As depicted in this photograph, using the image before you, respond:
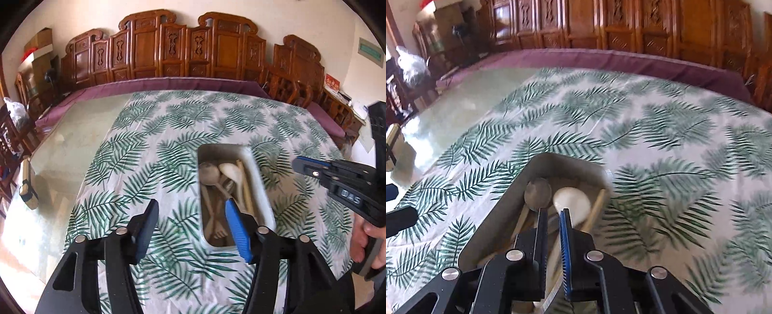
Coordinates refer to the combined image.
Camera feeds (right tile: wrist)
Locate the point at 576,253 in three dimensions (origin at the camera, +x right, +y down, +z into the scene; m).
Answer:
(0.000, 0.042, 0.084)

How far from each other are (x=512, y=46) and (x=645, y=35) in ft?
3.404

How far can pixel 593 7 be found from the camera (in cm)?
103.7

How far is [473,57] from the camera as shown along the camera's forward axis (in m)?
1.491

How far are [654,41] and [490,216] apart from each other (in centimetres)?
120.2

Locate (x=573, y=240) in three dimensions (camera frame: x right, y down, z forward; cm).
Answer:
(-0.2, 3.9, 9.2)

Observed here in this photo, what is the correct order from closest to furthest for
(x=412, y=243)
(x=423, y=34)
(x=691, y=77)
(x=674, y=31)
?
1. (x=412, y=243)
2. (x=691, y=77)
3. (x=674, y=31)
4. (x=423, y=34)

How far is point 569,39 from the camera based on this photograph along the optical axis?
1226mm

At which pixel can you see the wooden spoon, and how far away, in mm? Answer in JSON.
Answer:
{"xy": [539, 195], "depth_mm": 284}

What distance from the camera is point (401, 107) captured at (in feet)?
3.416

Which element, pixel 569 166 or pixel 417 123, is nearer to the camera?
pixel 569 166

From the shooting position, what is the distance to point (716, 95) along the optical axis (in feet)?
1.591

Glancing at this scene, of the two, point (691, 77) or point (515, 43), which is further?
point (515, 43)

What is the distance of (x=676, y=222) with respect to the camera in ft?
0.845

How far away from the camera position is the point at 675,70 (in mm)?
857

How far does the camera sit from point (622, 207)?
0.285m

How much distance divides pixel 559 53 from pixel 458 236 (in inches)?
47.97

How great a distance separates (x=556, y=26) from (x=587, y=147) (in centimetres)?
122.2

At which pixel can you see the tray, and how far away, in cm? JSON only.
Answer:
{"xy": [500, 207], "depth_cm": 24.8}
